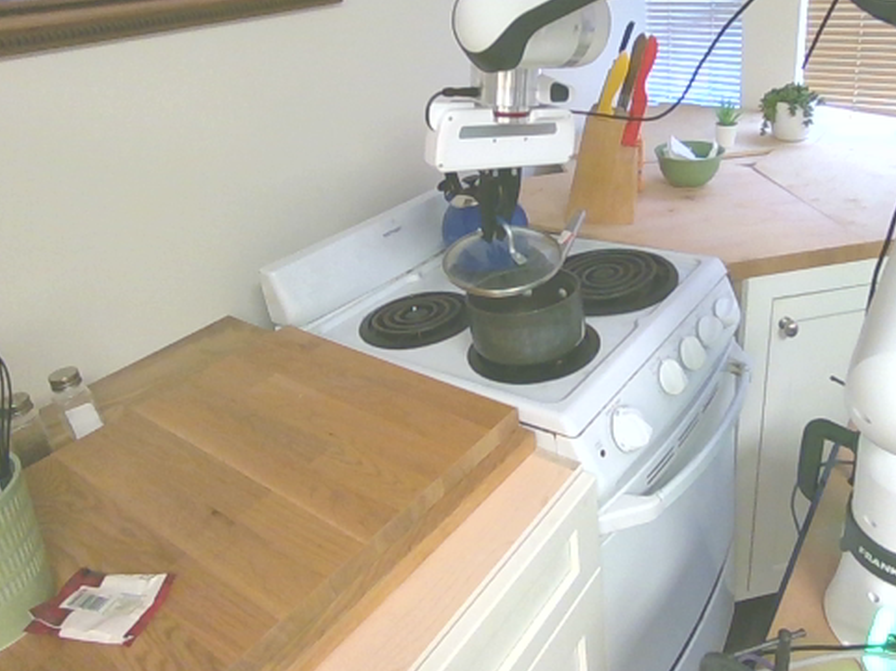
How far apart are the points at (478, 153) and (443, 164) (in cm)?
4.8
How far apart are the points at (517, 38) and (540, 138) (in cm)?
22.9
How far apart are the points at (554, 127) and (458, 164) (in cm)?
14.3
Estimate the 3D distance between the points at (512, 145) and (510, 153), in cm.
0.9
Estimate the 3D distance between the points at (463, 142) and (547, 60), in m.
0.156
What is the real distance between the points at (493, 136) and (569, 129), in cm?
10.9
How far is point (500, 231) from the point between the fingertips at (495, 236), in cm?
1.3
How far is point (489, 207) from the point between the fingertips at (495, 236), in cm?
4.8
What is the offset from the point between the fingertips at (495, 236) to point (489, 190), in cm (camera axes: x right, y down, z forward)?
-0.5, -5.7, -4.0
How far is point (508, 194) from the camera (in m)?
0.952
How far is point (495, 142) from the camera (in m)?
0.911
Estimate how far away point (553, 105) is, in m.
0.921
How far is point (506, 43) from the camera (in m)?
0.732
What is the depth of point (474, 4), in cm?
73.6
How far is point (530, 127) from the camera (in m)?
0.935
